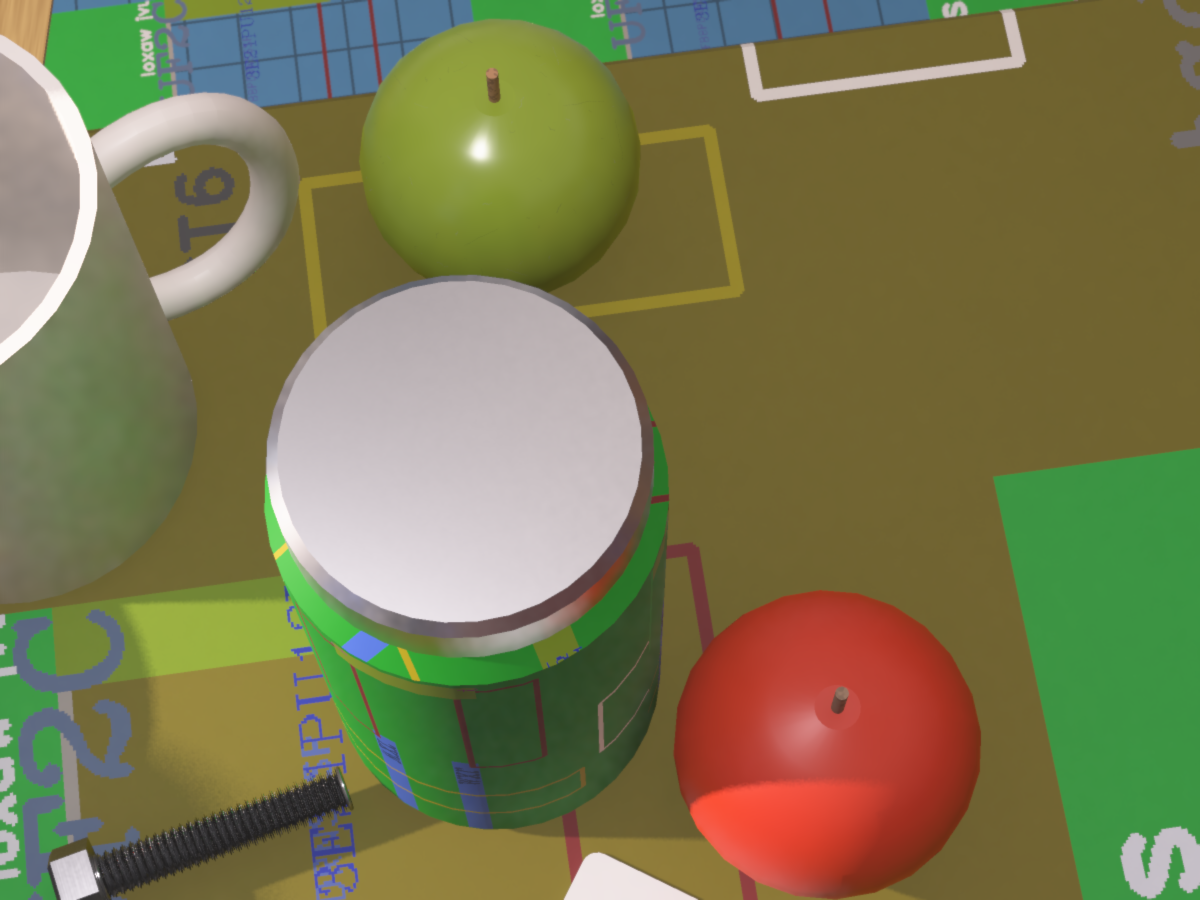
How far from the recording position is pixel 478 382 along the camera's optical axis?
40.4cm

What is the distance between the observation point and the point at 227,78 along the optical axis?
61.83 inches

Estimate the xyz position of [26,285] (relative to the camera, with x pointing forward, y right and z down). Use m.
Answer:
(0.556, -0.128, -0.037)

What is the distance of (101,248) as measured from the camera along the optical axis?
44.9cm

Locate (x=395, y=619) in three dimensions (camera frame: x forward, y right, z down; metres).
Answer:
(0.391, -0.032, 0.027)

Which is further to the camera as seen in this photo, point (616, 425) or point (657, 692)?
point (657, 692)

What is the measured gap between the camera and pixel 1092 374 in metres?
0.552

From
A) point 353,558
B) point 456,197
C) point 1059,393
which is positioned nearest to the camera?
point 353,558

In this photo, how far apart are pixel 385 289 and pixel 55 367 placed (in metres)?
0.124

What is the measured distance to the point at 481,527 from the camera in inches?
15.57

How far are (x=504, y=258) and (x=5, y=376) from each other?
0.399 ft

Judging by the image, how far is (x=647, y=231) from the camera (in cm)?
56.6

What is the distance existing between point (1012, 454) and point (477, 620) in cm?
19.2

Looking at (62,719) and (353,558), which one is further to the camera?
(62,719)

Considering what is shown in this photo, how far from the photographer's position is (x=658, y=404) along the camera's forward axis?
551mm

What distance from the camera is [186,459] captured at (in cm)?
54.0

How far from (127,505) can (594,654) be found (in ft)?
0.462
